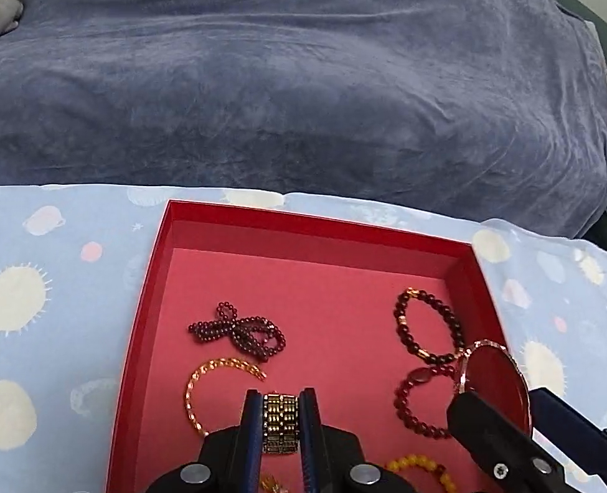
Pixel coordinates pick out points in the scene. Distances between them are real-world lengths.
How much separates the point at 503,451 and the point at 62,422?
0.763ft

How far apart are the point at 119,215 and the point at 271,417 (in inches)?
10.13

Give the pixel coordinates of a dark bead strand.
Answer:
(238, 332)

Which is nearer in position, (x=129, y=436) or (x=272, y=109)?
(x=129, y=436)

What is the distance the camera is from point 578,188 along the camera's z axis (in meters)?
0.90

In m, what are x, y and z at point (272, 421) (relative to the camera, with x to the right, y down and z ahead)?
(-0.009, 0.055, 0.112)

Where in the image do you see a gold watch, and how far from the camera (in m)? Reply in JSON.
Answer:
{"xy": [281, 424], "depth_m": 0.112}

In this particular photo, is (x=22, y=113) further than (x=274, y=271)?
Yes

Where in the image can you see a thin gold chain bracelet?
[188,393]

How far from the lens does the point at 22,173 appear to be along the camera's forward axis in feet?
2.10

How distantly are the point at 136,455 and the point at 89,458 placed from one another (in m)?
0.03

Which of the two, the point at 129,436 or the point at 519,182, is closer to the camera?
the point at 129,436

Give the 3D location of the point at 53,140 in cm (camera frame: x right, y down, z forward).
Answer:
(-48.6, -22.9, 62.5)

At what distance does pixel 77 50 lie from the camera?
647 mm

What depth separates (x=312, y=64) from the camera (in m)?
0.72

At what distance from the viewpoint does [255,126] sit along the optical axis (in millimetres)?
703

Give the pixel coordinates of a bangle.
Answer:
(494,371)

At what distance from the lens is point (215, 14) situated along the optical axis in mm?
843

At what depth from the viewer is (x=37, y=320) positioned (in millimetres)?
222

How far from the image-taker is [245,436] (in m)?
0.09

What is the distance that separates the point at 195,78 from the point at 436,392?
0.65 m

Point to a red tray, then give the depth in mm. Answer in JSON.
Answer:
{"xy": [142, 332], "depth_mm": 200}
